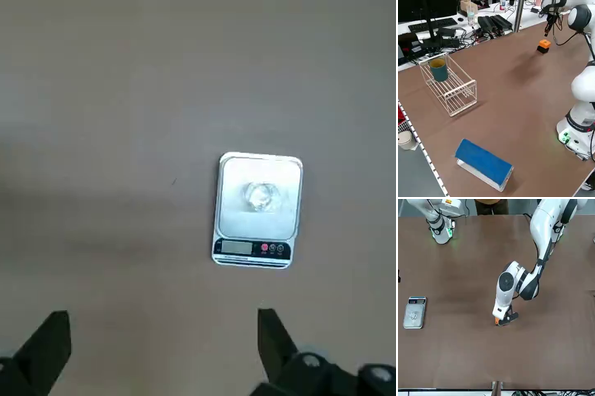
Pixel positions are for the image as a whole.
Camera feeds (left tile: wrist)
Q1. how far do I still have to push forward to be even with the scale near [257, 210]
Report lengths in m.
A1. about 0.401 meters

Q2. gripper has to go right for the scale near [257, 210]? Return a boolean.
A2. true

